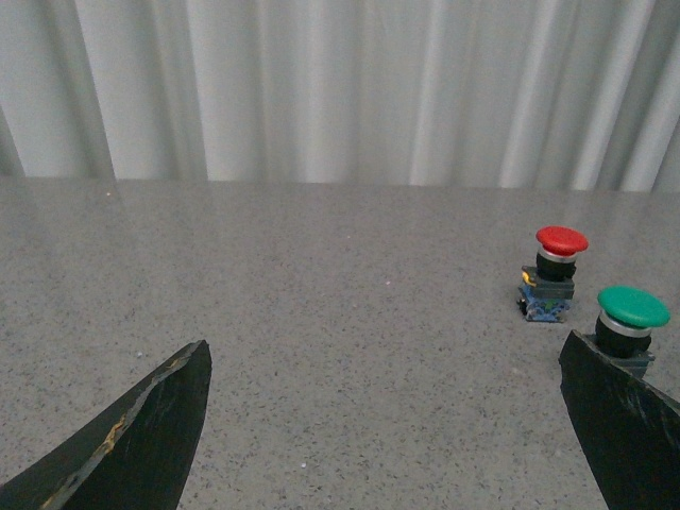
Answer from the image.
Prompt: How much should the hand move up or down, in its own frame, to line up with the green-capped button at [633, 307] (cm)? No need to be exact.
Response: Down: 8 centimetres

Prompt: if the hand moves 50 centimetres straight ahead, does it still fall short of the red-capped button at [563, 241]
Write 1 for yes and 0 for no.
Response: 0

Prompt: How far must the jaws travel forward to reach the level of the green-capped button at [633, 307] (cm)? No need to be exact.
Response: 12 centimetres

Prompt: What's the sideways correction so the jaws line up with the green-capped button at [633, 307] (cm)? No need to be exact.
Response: Right: 17 centimetres

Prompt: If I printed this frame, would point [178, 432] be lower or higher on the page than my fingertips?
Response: Lower

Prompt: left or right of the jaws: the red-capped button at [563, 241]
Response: Right

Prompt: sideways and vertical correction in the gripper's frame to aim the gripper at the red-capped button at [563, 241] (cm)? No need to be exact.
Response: Right: 16 centimetres, down: 8 centimetres

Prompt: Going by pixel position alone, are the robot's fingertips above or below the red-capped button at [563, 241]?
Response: Below

